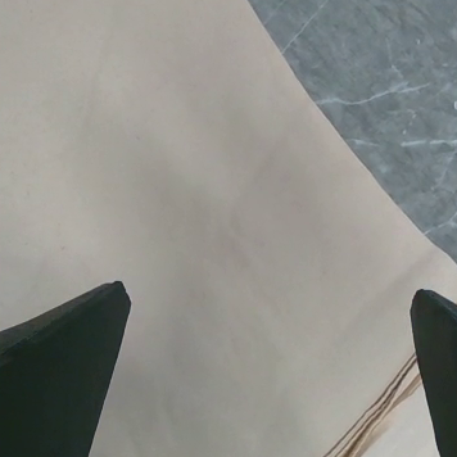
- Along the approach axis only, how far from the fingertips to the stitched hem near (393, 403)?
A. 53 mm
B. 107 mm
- A.
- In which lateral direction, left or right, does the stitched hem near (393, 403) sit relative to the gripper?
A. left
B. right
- B.
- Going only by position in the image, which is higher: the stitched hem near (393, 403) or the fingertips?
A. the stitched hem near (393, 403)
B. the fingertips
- B.
